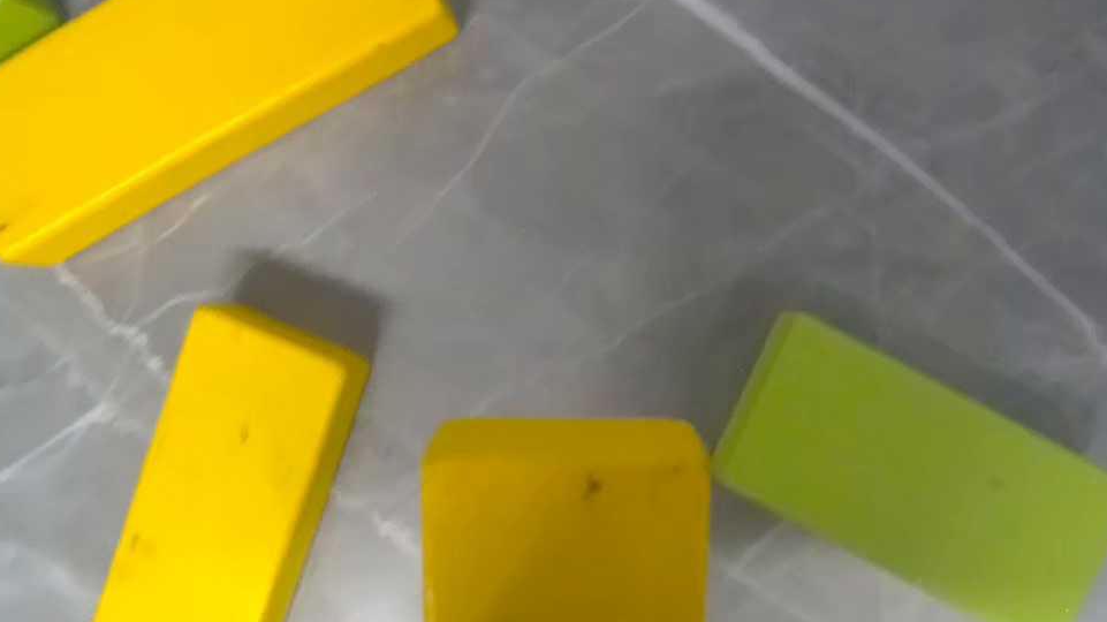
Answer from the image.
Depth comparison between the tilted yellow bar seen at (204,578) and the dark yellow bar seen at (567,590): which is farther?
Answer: the tilted yellow bar
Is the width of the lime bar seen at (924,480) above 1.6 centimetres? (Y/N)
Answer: Y
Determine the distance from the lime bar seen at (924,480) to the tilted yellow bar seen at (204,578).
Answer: 12.4 centimetres
